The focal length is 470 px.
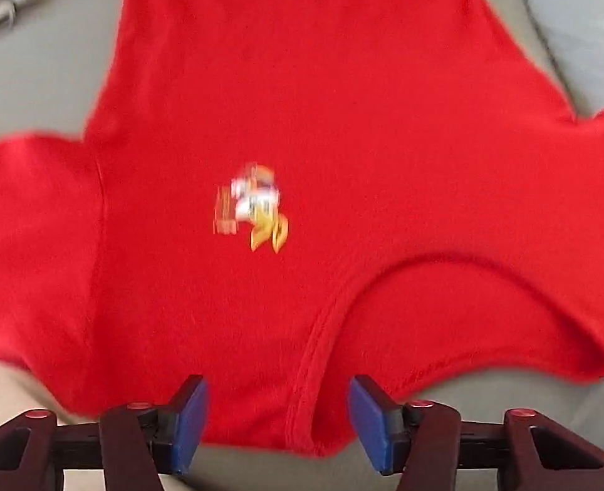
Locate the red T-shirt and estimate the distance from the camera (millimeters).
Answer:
(310,115), 306 millimeters

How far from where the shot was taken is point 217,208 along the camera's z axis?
245 millimetres

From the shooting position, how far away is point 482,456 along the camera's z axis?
0.087 meters

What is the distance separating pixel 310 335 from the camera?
0.207 metres

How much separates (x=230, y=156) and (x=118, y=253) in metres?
0.095

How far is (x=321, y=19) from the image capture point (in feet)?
1.260

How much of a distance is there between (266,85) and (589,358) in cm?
27.7

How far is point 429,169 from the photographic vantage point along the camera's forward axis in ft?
0.918

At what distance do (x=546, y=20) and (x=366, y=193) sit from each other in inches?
14.80

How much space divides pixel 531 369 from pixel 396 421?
6.13 inches

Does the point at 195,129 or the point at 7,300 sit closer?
the point at 7,300

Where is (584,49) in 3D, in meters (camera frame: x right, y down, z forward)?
(0.290, -0.204, 0.380)

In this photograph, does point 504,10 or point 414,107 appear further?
point 504,10

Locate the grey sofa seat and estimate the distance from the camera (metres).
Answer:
(78, 20), 0.382 metres

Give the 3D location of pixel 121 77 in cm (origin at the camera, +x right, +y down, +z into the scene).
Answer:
(-13.9, -13.3, 32.7)

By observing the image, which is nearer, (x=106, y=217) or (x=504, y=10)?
(x=106, y=217)

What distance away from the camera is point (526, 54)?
39.8 cm

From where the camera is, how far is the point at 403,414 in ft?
0.330

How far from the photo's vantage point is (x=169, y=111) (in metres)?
0.303
